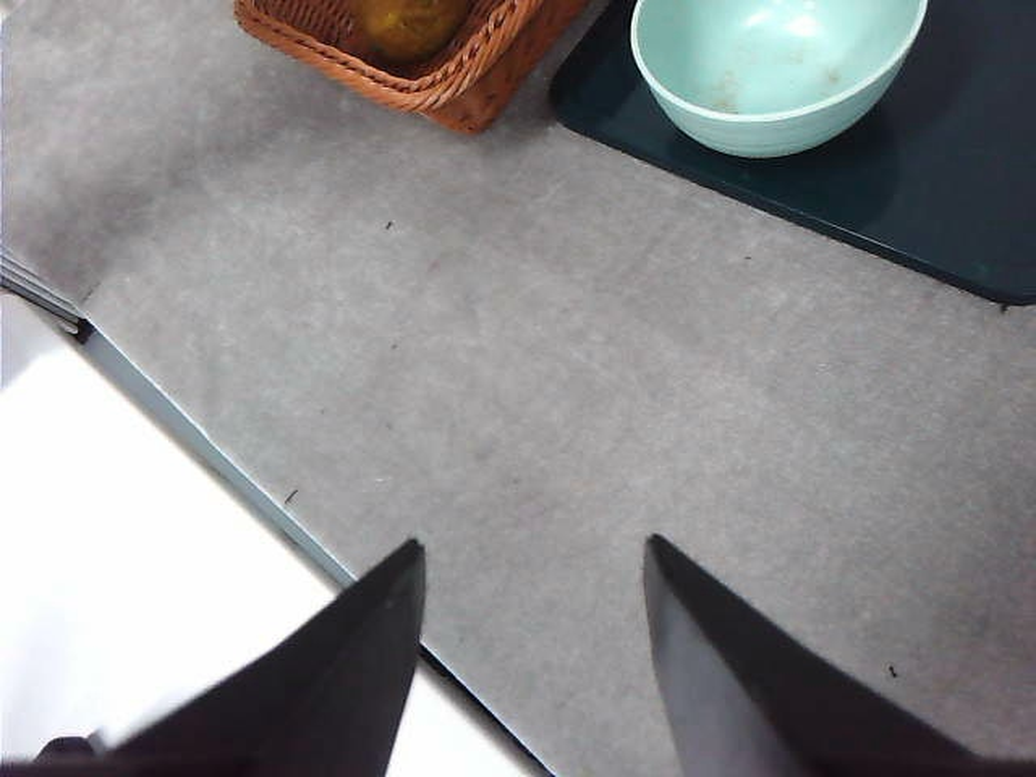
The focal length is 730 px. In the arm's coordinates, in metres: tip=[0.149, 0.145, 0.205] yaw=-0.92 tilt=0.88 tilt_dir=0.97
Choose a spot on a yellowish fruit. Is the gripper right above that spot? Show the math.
Yellowish fruit: pixel (405, 25)
Where the gripper would land: (697, 662)
Gap right in the image ≈ -0.121 m
Gap up in the image ≈ 0.328 m
Image right, in the arm's axes = (cos(yaw), sin(yaw)) = (cos(-0.92), sin(-0.92)) = (0.606, -0.796)
Image up, in the arm's axes = (-sin(yaw), cos(yaw)) = (0.796, 0.606)
Move = gap right × image right + gap up × image up = -0.121 × (0.606, -0.796) + 0.328 × (0.796, 0.606) = (0.188, 0.295) m
New position = tip + move = (0.149, 0.145) + (0.188, 0.295) = (0.337, 0.440) m
Distance to move = √(0.188² + 0.295²) = 0.350 m
Lined up (within 0.02 m)? 0.350 ≥ 0.02, so no
